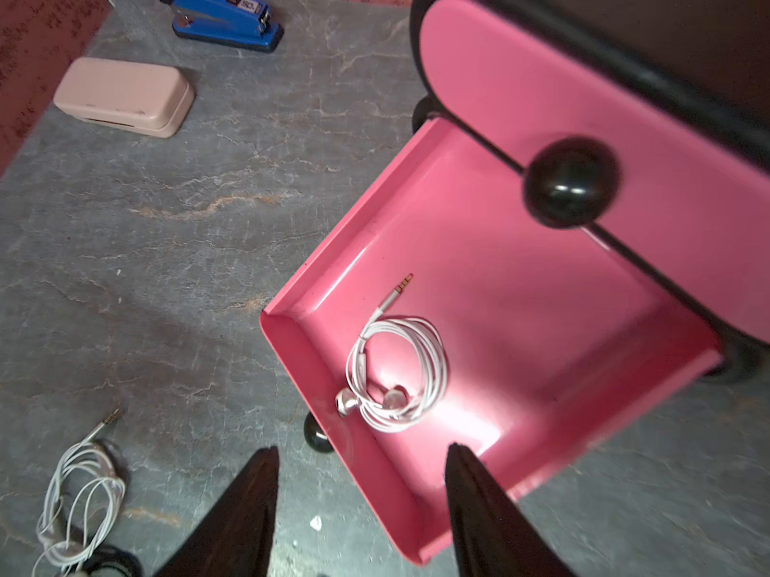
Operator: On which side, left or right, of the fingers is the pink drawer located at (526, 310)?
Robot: The pink drawer located at (526, 310)? right.
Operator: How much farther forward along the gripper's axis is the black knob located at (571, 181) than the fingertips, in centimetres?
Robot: 4.8 cm.
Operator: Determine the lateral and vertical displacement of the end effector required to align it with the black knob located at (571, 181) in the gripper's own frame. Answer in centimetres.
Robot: The sideways and vertical offset from the gripper's axis to the black knob located at (571, 181) is 7.0 cm right and 6.8 cm up.
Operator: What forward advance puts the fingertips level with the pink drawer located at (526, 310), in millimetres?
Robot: Something like 103 mm.
